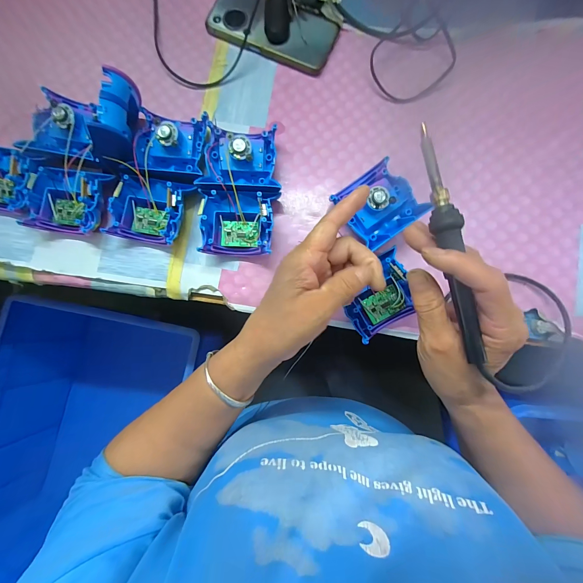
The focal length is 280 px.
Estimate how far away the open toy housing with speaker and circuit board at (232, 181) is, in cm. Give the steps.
Endpoints: (237, 133), (235, 255)
True size ≈ 14.7 cm
Size in the image = √((237 − 235)² + (255 − 133)²) = 122 px
Distance = focal length × true size ÷ size in the image = 280 × 14.7 ÷ 122 = 33.7 cm
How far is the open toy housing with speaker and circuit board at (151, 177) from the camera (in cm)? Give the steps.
Endpoints: (204, 113), (158, 243)
True size ≈ 16.5 cm
Size in the image = √((204 − 158)² + (243 − 113)²) = 138 px
Distance = focal length × true size ÷ size in the image = 280 × 16.5 ÷ 138 = 33.5 cm
